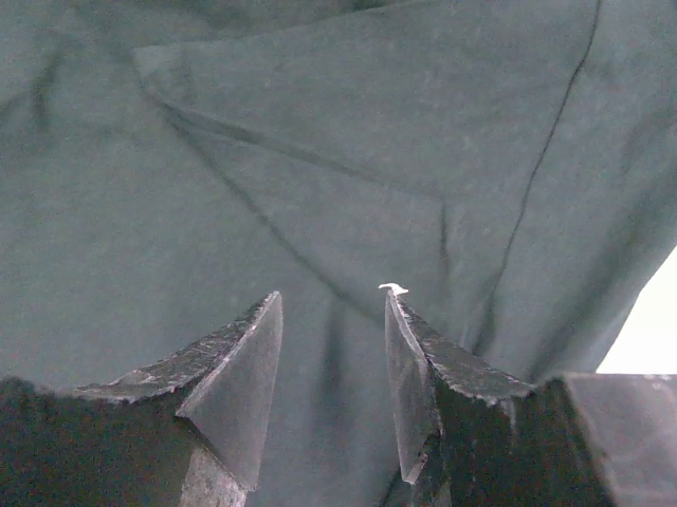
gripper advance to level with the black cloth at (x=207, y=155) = 9 cm
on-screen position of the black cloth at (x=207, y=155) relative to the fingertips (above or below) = Above
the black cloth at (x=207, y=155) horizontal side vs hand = Left
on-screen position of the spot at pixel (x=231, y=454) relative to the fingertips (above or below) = Below
